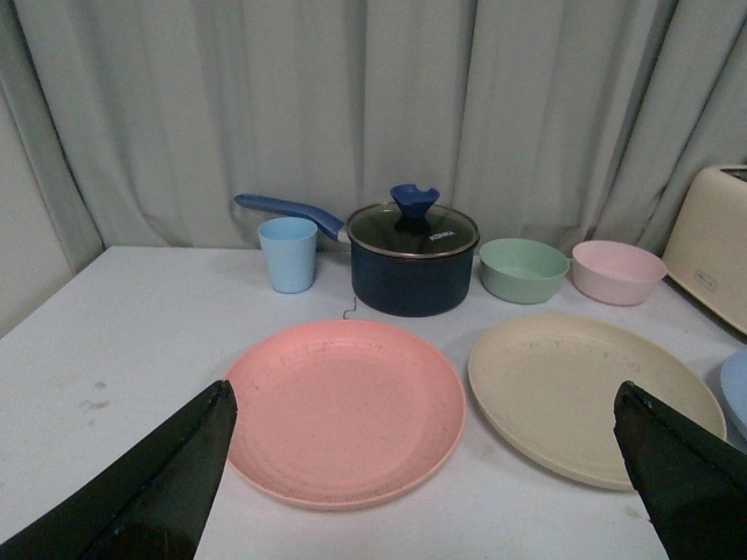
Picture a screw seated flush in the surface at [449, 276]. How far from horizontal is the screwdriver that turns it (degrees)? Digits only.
6
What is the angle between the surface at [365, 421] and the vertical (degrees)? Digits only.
90
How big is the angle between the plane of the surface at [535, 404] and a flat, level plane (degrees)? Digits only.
2
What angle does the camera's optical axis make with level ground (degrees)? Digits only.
30
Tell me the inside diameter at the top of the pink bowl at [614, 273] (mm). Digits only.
115
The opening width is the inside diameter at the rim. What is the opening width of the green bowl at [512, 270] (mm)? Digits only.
112
